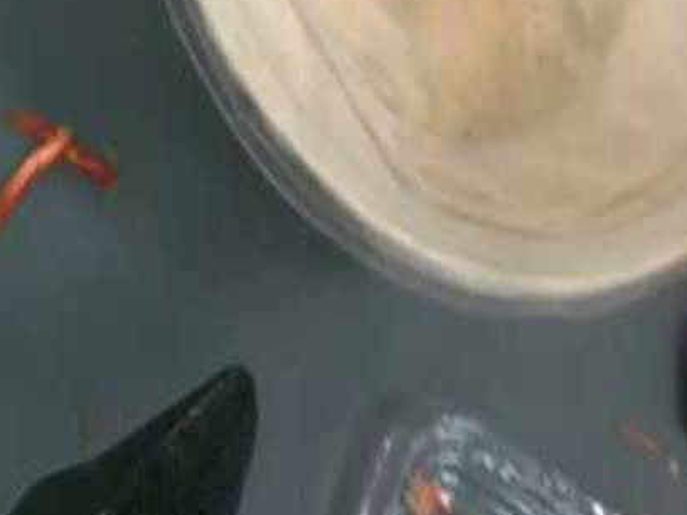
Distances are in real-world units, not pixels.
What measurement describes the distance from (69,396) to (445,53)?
4.74 inches

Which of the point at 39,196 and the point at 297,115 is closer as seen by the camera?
the point at 297,115

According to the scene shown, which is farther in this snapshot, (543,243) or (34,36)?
(34,36)

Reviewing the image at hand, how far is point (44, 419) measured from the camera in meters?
0.19

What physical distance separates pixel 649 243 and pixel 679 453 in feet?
0.34

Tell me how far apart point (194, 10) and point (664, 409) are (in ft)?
0.63

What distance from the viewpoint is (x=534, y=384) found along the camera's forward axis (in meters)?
0.25

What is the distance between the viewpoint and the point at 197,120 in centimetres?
23.3

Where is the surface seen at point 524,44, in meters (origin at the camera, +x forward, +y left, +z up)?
(0.248, -0.055, 0.049)

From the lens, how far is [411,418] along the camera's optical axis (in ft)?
0.73

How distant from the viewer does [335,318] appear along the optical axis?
9.08 inches

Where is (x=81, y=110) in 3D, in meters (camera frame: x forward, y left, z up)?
(0.220, 0.062, 0.027)

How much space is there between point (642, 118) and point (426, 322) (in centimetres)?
7.6

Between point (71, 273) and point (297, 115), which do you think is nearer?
point (297, 115)

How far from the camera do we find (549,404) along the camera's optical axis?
0.817 ft

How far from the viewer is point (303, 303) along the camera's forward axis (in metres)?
0.23

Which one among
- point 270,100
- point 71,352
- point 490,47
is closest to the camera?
point 270,100

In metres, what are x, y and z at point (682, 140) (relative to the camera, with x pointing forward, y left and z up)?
(0.216, -0.093, 0.025)

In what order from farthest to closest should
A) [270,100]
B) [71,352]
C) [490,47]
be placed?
1. [490,47]
2. [71,352]
3. [270,100]

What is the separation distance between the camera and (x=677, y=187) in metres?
0.20

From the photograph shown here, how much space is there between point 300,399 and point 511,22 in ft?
0.35

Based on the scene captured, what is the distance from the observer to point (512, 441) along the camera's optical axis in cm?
23.7

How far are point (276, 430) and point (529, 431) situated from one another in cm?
7.6
